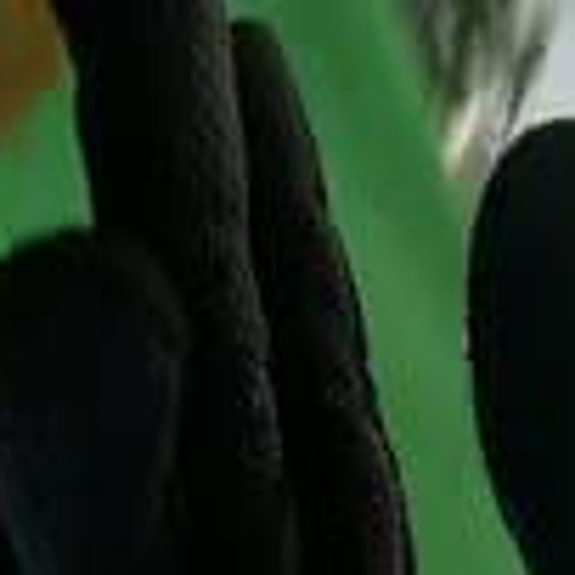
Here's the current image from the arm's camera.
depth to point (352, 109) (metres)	1.423
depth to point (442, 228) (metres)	1.490
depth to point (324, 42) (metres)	1.414
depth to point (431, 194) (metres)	1.487
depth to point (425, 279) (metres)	1.458
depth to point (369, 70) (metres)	1.450
